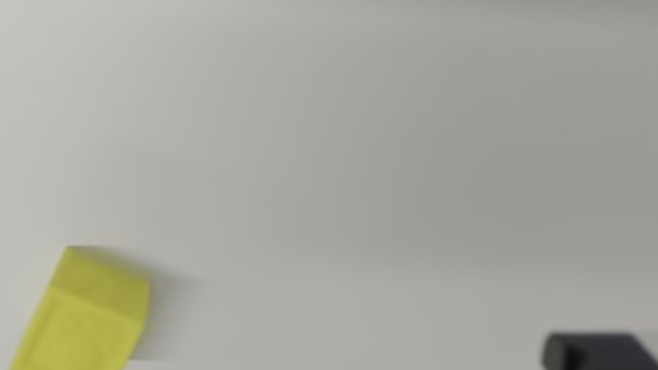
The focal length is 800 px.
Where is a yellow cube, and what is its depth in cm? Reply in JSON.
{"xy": [86, 326], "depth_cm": 41.8}
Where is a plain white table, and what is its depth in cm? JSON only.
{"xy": [347, 40], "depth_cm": 43.7}
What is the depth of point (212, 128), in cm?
44.7
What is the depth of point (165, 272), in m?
0.466
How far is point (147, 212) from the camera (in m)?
0.457
